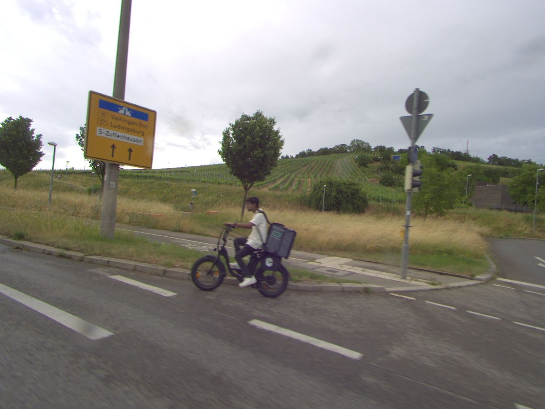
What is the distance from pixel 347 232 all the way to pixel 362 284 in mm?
7604

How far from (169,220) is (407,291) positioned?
42.5 ft

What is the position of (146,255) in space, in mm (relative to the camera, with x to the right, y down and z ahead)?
(-2790, 1089, 7494)

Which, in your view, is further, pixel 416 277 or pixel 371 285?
pixel 416 277

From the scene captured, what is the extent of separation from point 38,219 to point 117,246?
179 inches

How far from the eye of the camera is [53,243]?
7857 millimetres

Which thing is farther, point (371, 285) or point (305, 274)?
point (305, 274)

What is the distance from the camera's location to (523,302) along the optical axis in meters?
7.21

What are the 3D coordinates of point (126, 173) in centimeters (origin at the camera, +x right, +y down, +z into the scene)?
(-3370, -684, 7906)

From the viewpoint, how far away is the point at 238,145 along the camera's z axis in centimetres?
1752

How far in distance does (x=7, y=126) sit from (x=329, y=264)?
33.2 m

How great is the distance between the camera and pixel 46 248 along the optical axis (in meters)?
7.50

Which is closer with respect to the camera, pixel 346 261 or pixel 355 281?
pixel 355 281

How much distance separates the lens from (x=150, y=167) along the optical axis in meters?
10.7

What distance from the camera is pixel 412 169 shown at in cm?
815

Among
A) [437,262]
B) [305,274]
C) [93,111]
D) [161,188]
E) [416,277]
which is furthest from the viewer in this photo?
[161,188]

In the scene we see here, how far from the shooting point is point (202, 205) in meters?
44.1

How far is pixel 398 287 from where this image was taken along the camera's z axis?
24.2 feet

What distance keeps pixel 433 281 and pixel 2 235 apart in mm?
10905

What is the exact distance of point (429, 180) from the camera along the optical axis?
1067 inches

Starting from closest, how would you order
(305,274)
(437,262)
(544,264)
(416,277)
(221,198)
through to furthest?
(305,274) → (416,277) → (437,262) → (544,264) → (221,198)

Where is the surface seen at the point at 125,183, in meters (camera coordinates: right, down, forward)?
(-26.35, -3.54, 61.31)

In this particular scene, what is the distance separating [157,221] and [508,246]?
22.1m
